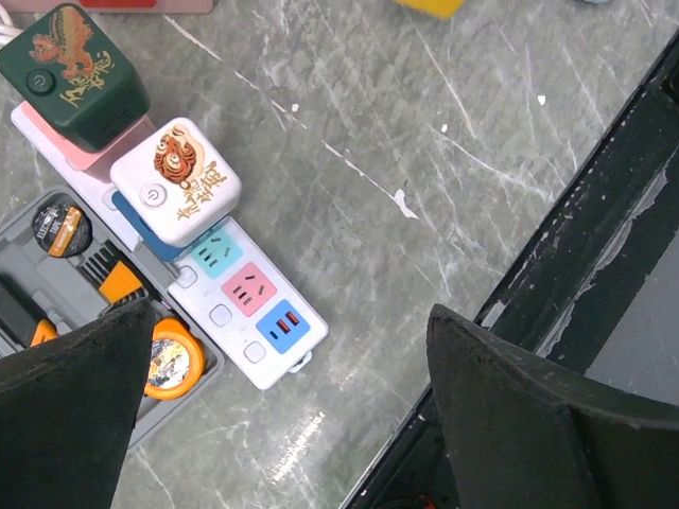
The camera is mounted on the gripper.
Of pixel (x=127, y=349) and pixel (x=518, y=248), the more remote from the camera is pixel (x=518, y=248).
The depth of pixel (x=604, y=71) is 47.7 centimetres.
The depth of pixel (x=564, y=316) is 46.3 centimetres.
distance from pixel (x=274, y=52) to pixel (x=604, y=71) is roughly 33.2 centimetres
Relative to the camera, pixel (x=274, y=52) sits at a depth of 40.9 centimetres.
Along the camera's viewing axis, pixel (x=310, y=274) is 41.5 centimetres out.
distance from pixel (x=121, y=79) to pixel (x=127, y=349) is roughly 18.7 centimetres
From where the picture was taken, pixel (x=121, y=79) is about 24.7 centimetres away.
